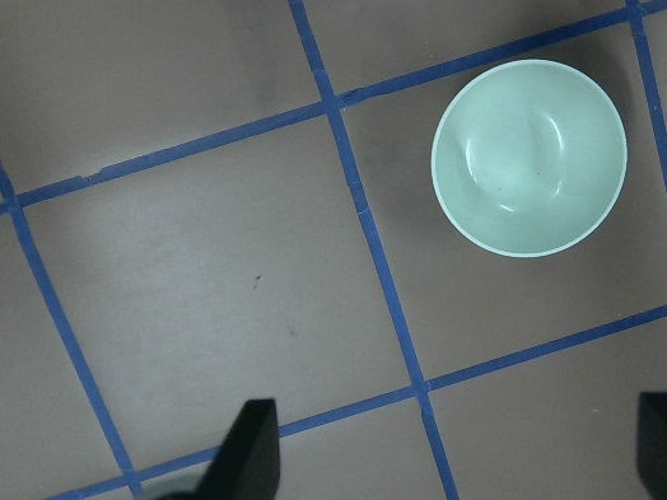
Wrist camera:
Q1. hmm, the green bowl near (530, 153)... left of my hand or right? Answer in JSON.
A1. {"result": "right"}

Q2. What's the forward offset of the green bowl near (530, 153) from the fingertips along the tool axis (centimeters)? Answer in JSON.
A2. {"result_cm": 29.8}

